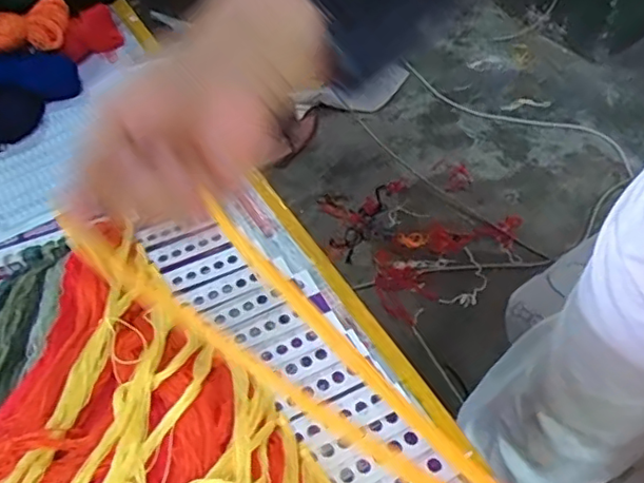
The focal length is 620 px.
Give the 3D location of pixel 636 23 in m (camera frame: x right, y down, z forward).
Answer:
(0.903, -0.626, 1.793)

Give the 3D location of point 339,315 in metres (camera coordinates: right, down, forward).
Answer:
(0.015, 0.064, 0.540)

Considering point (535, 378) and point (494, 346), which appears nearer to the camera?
point (535, 378)

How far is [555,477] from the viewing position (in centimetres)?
77.1

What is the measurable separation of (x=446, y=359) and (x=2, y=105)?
0.88m

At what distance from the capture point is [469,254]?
1.41m

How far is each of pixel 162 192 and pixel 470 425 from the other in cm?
71.5

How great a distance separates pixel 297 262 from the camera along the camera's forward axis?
0.59 metres

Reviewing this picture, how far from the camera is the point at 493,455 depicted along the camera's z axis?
885 mm

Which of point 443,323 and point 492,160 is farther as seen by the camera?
point 492,160

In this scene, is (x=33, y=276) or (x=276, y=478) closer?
(x=276, y=478)

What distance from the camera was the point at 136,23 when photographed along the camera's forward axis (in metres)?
0.99

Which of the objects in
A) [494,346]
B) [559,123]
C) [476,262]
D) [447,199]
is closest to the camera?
[494,346]

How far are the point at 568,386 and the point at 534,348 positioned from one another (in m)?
0.18

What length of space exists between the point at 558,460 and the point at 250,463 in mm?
476

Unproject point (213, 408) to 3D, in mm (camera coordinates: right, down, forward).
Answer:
(-78, 120, 450)

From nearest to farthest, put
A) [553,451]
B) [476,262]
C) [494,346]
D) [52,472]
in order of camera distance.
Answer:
[52,472] → [553,451] → [494,346] → [476,262]

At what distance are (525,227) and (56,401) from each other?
120.9cm

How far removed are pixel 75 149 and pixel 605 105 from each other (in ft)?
4.93

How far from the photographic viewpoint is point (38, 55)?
825 millimetres

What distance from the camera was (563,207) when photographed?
4.870 ft

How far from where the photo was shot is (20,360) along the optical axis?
507mm

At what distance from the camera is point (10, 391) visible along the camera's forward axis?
484mm
